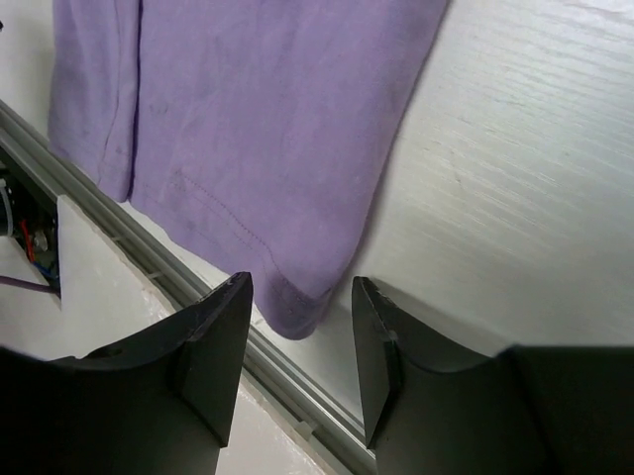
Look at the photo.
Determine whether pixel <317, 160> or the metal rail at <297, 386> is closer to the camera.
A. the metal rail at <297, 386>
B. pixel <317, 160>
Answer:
B
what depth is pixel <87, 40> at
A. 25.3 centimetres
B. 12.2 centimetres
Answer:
A
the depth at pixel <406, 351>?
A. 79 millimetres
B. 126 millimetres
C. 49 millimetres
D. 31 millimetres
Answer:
A
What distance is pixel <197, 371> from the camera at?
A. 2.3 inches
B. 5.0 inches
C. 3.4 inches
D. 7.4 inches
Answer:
C
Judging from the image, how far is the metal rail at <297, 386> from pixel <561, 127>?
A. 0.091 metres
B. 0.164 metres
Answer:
B
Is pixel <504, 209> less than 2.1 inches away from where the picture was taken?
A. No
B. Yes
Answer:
A
